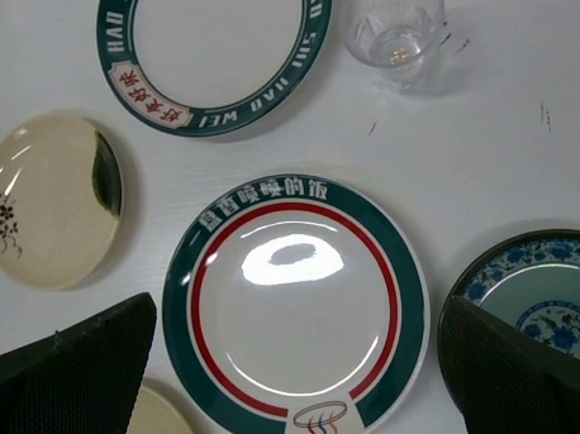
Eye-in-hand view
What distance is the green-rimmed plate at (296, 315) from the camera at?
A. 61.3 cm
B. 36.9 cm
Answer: B
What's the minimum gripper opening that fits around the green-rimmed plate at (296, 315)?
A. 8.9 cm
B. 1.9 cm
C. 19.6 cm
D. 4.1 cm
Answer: C
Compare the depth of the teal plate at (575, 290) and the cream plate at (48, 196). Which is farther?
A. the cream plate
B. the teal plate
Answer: A
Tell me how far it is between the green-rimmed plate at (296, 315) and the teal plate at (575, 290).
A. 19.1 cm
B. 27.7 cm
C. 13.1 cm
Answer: A
